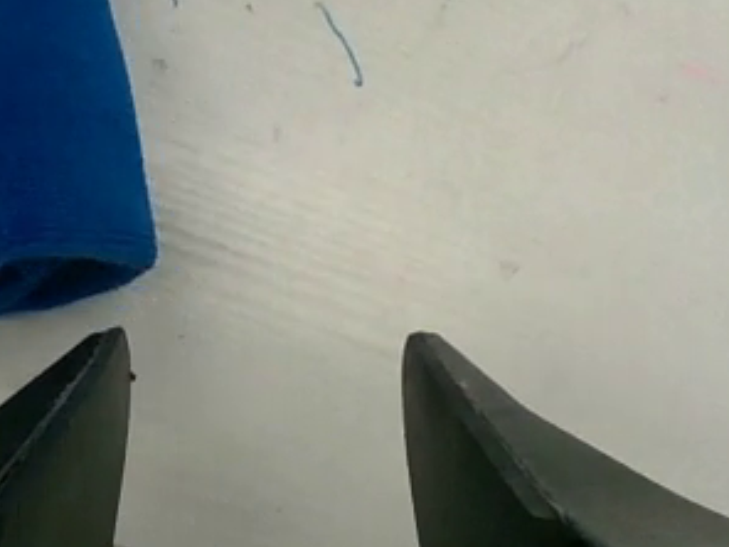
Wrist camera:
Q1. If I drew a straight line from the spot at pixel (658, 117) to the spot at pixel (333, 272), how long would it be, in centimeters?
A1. 10.6

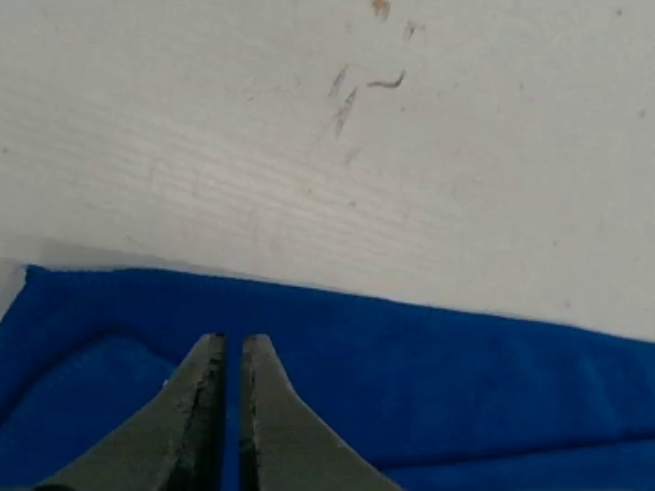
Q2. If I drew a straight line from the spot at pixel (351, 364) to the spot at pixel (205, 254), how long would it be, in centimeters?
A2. 6.9

